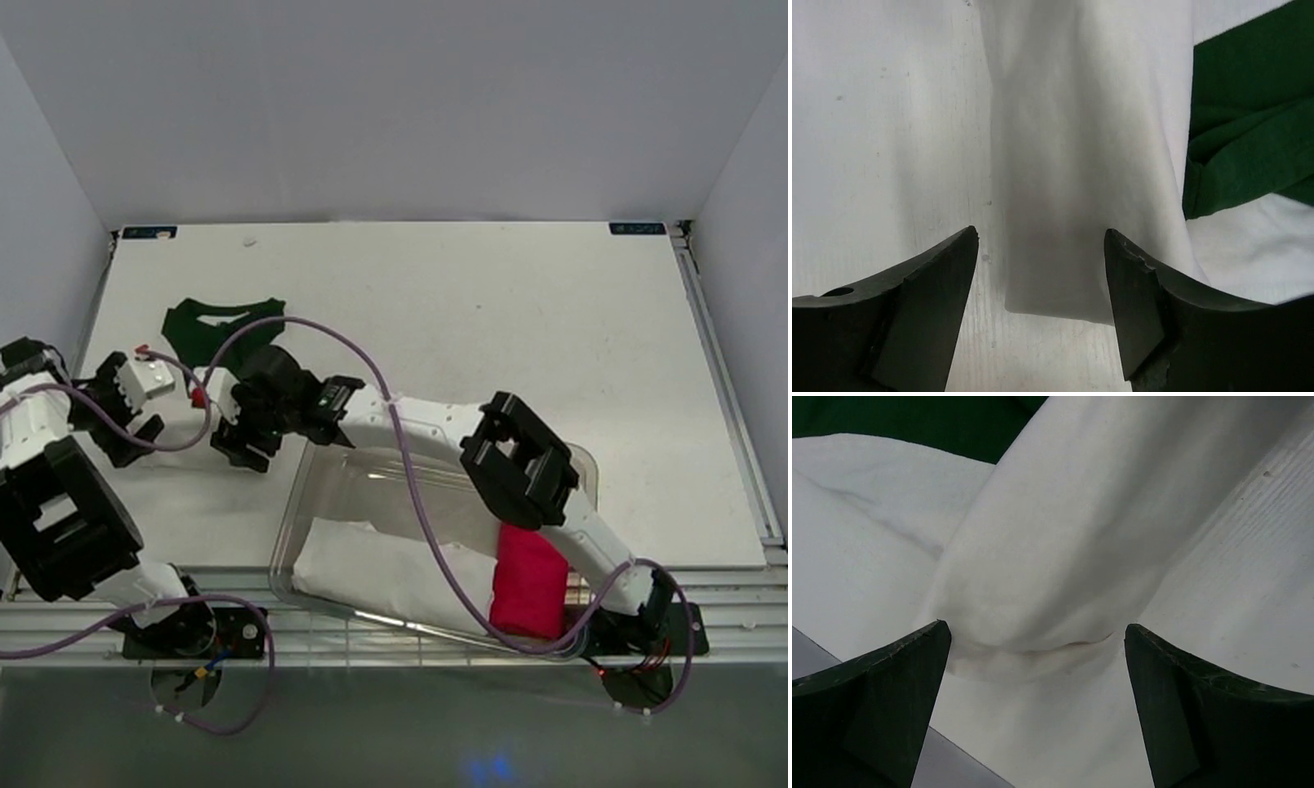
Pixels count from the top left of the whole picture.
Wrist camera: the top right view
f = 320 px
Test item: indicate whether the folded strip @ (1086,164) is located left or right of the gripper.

Right, as far as I can tell.

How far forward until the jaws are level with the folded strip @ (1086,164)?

Approximately 1.4 in.

